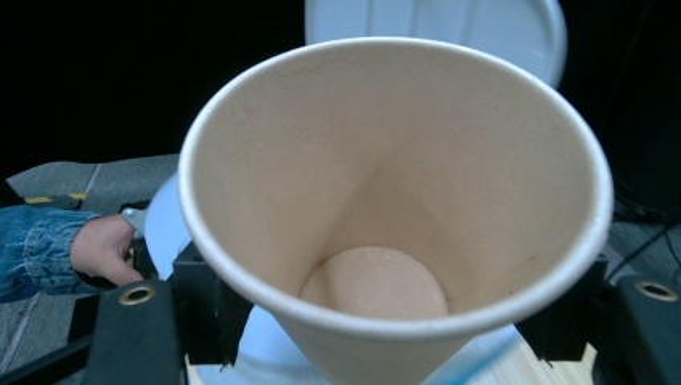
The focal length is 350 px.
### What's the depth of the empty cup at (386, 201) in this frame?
5.6 inches

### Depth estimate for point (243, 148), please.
3.3 inches

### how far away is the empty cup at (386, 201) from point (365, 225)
0.8 inches

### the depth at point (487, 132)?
3.5 inches

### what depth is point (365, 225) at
6.2 inches

